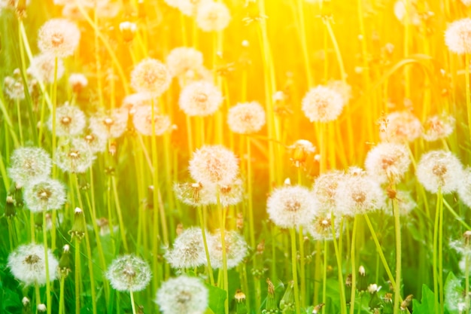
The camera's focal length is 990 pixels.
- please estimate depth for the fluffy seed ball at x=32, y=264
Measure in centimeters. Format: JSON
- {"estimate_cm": 88.9}
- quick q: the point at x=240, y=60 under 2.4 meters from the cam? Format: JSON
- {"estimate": true}
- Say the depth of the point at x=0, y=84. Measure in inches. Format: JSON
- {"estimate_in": 38.7}
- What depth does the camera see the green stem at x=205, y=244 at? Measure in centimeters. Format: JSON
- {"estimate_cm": 85.6}
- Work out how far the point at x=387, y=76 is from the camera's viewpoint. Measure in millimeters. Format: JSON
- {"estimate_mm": 979}
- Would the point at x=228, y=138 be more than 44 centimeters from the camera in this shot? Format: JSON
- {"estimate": true}
